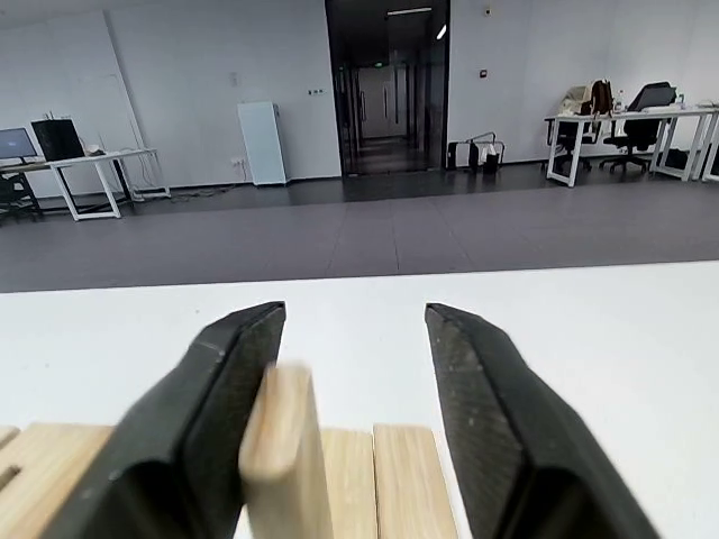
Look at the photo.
How far away from the viewer does point <703, 385> sit?
233 mm
Q: distance between point <442, 367> and the wooden leg @ <281, 438>?
40 mm
depth from camera for point <54, 300>
439 mm
Give me the depth of the wooden leg @ <281, 438>.
68 mm
In this photo, does point <442, 367> lie less than 100 mm from the point the shot was taken from?
yes
Say the depth of point <703, 483>.
172 mm
Is the camera closer to point <89, 453> than to point <674, 389>?
yes
